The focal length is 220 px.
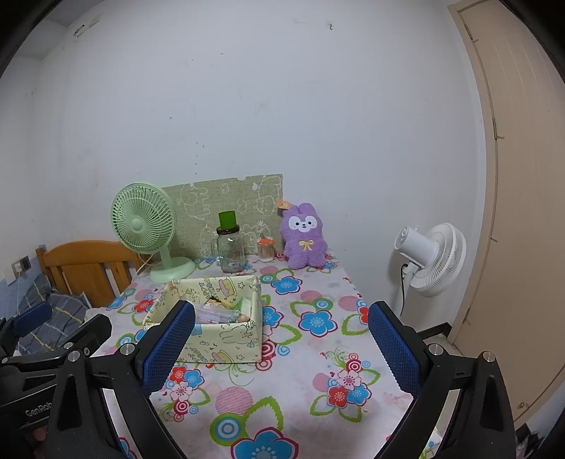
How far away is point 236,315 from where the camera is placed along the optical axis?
1.119 ft

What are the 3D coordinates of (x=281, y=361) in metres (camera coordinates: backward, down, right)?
(-0.337, 0.208, 0.001)

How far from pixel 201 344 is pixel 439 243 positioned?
2.588 ft

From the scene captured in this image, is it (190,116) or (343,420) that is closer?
(343,420)

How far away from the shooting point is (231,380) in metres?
0.298

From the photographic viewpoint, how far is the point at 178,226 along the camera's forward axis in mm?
757

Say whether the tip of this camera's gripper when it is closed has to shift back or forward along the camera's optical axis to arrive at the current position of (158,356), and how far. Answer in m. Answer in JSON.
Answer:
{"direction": "back", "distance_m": 0.061}

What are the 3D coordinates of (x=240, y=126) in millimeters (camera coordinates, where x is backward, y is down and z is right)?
(-658, -392, -137)

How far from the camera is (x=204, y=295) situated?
1.444 ft

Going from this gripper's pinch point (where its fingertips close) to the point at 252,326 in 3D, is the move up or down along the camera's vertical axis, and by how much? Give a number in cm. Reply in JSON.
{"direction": "down", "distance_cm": 8.8}

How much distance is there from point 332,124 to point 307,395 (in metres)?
0.774

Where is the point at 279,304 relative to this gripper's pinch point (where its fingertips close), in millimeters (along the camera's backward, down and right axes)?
(-375, 111, -4)

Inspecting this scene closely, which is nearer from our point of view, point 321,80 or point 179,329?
point 179,329

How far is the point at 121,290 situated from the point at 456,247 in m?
1.365

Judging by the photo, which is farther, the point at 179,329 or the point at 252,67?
the point at 252,67

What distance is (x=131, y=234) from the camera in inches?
20.36

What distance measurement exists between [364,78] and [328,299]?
79.6cm

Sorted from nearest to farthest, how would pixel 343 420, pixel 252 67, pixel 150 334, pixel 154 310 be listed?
1. pixel 150 334
2. pixel 343 420
3. pixel 154 310
4. pixel 252 67

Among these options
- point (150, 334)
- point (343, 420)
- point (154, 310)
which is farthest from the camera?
point (154, 310)

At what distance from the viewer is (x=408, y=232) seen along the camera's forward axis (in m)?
0.655

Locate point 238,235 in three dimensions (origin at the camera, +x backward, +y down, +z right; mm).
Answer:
(-656, -20, -130)

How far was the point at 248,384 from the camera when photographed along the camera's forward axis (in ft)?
0.957

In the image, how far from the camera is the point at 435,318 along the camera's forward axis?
1043mm

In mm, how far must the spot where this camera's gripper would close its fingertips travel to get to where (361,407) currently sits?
254

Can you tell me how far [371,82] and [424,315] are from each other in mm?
1224

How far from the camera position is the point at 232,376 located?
1.000 ft

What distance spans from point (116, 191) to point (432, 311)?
5.641 feet
